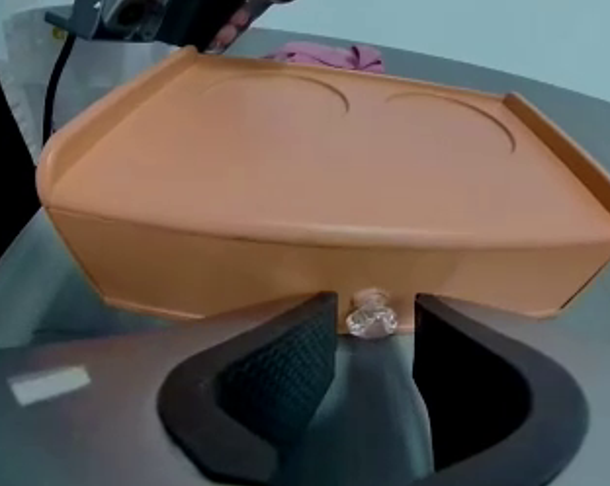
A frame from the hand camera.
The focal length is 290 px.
the spot at (386, 84) depth - 16.6 cm
the spot at (309, 45) distance to camera - 37.4 cm
measured depth of the spot at (337, 178) - 11.4 cm
d(the spot at (337, 178), the spot at (386, 84)) - 10.0 cm
the spot at (409, 385) depth value - 12.2 cm
deeper of the spot at (609, 135) and the spot at (114, 252) - the spot at (609, 135)
the spot at (114, 252)–the spot at (609, 135) distance - 65.7 cm
the spot at (309, 45) → the spot at (409, 385) length - 43.2 cm
